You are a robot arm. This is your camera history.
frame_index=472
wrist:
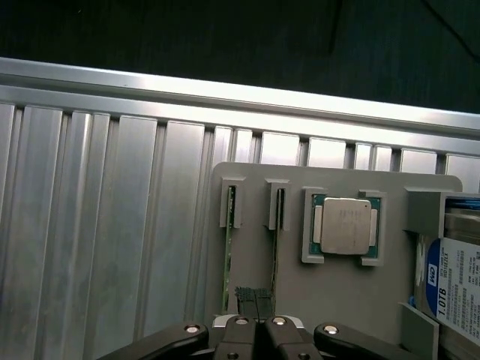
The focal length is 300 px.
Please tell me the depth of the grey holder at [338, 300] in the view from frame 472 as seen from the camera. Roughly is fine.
24 centimetres.
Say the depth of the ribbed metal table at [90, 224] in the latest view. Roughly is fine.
24 centimetres.
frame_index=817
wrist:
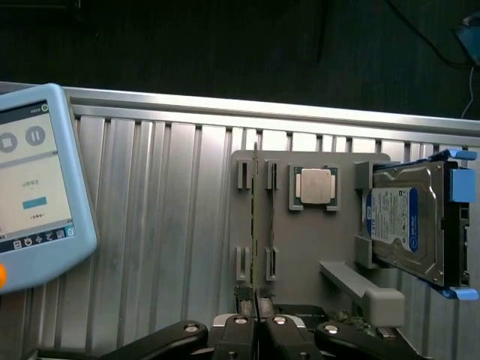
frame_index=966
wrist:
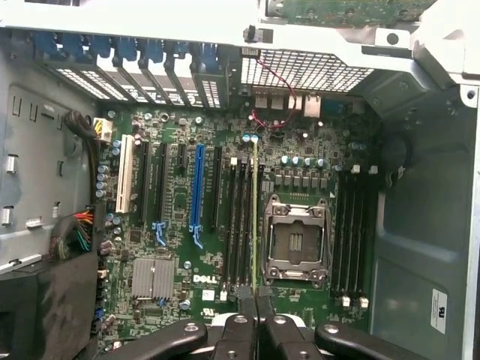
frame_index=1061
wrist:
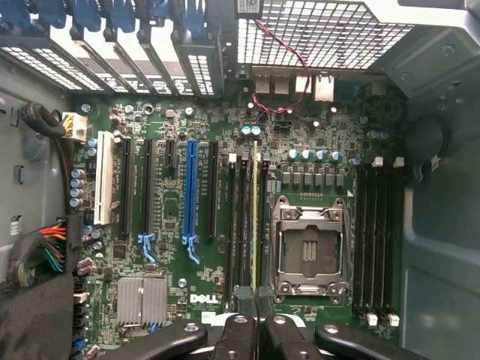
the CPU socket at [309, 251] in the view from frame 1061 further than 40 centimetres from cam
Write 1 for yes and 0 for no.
0
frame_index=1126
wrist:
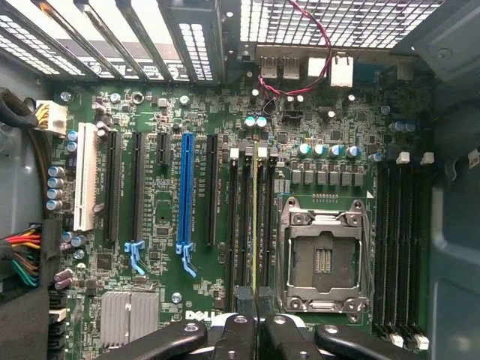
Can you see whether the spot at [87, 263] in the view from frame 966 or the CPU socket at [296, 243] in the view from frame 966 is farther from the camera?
The CPU socket at [296, 243] in the view from frame 966.
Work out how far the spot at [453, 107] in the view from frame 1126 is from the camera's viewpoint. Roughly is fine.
22 centimetres.
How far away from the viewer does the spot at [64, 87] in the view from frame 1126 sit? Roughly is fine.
25 centimetres.
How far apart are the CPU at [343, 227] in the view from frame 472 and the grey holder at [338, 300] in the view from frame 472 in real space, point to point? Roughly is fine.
6 centimetres.
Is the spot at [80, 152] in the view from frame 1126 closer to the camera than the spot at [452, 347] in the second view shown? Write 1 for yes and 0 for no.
1
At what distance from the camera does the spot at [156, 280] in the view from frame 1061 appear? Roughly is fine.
28 centimetres.
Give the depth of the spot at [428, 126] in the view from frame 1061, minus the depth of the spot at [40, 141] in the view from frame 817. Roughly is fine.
-9 centimetres.
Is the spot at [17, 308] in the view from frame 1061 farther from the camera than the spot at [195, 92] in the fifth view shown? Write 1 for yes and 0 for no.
0
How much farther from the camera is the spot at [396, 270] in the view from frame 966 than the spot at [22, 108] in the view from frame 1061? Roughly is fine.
7 centimetres.
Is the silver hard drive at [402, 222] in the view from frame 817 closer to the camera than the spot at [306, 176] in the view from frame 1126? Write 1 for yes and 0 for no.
0
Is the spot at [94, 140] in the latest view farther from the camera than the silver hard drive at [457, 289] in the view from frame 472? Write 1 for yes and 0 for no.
1
